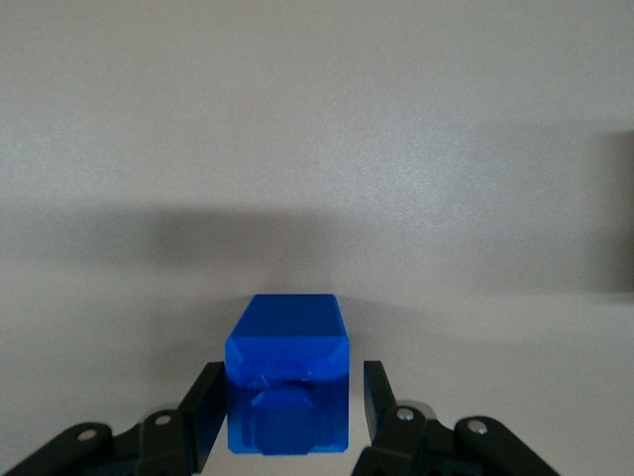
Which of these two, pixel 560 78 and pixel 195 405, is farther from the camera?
pixel 560 78

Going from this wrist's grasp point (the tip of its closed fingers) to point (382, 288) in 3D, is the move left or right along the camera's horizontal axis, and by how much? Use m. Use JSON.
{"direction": "right", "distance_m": 0.043}

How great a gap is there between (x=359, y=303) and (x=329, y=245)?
0.118 feet

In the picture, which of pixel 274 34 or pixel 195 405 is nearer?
pixel 195 405

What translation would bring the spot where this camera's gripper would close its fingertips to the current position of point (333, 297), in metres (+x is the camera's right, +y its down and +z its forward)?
(0.016, -0.023, 0.044)

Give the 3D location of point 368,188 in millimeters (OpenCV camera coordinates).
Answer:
(25, -27, 204)

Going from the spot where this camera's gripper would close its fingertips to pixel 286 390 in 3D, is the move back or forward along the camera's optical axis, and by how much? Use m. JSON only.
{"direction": "back", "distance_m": 0.023}

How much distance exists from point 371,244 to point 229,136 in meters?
0.095

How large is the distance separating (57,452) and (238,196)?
0.134 metres

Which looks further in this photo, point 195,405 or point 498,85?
point 498,85

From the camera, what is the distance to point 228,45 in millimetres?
196

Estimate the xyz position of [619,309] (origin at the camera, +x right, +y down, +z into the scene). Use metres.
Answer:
(0.169, 0.040, 0.214)

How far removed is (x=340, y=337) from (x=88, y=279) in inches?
5.75

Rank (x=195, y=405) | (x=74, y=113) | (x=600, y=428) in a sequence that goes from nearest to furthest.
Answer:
1. (x=195, y=405)
2. (x=74, y=113)
3. (x=600, y=428)

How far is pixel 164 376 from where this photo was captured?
20.9 cm

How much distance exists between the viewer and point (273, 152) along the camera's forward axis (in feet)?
0.659

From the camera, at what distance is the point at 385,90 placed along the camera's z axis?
20.0cm

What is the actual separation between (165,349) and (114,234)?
68mm

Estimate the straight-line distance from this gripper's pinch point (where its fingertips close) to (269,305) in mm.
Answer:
40

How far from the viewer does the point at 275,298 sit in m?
0.198

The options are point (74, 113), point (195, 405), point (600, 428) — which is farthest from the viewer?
point (600, 428)

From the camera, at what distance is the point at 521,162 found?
0.675 feet

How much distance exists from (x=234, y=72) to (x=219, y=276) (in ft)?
0.351

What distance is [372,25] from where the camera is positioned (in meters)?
0.197

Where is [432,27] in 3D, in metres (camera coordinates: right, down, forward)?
(0.058, -0.111, 0.198)

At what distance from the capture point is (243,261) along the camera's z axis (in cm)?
20.5

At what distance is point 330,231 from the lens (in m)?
0.205
